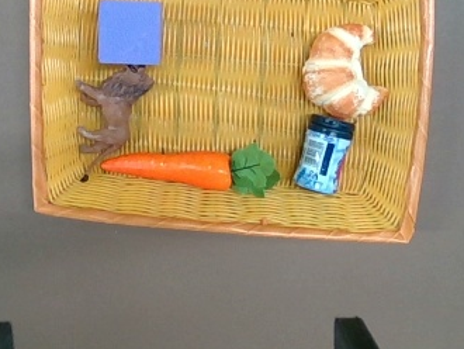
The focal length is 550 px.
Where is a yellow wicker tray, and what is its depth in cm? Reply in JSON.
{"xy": [245, 6], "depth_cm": 57.8}
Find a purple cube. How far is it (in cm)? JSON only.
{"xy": [130, 24], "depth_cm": 52.2}
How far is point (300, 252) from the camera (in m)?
0.609
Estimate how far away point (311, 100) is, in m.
0.568
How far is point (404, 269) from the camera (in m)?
0.611
